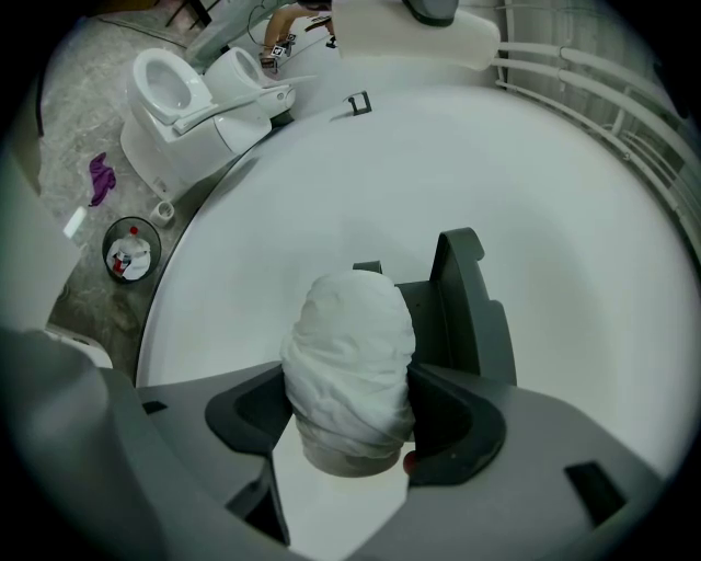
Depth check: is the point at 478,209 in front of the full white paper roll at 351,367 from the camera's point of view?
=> no
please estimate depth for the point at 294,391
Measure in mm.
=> About 68 millimeters from the camera.
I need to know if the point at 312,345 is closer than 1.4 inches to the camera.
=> no
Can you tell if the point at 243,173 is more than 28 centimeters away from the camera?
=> yes
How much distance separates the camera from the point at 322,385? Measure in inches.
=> The camera is 2.5 inches from the point at 322,385.
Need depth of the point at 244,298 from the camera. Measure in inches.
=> About 11.1 inches from the camera.
